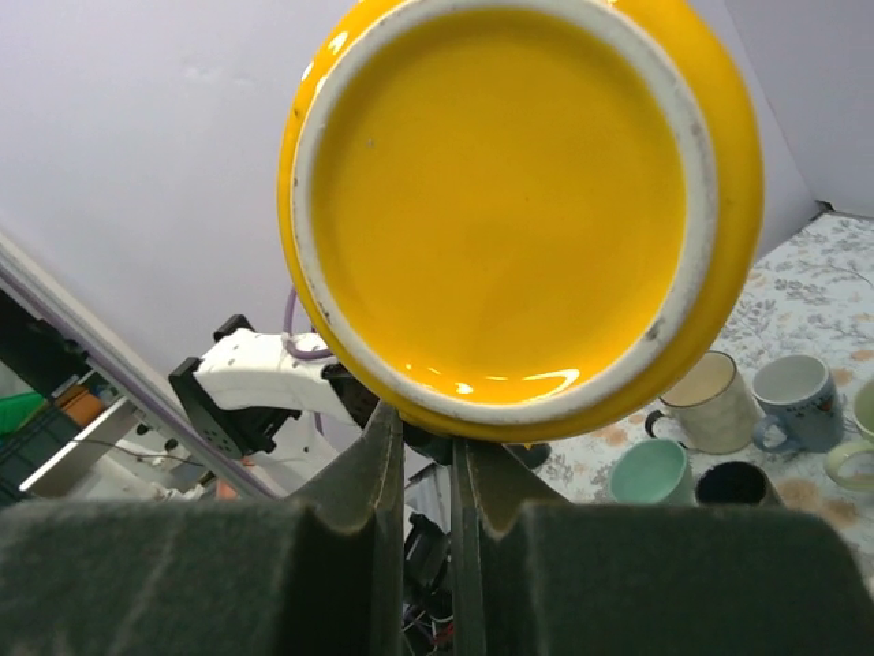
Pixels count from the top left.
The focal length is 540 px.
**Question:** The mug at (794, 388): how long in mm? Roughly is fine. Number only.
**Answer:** 94

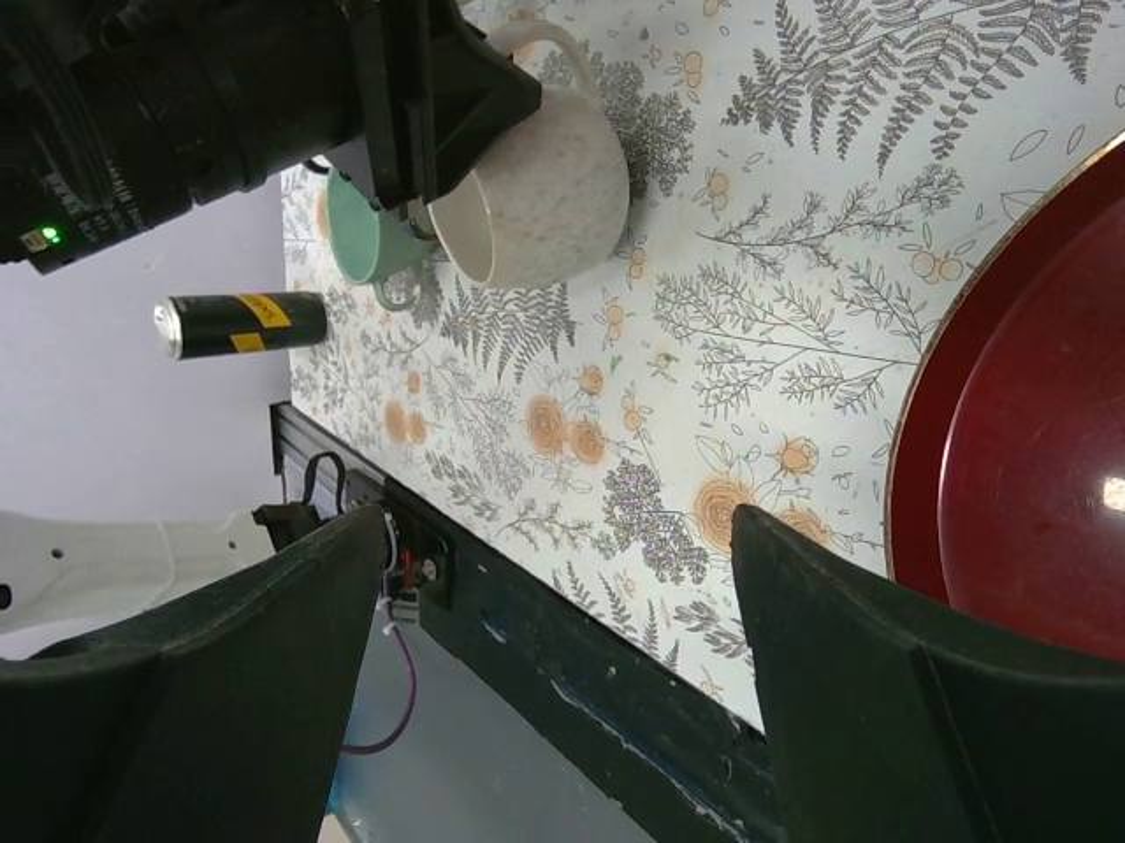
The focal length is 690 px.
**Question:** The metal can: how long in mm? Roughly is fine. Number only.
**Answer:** 148

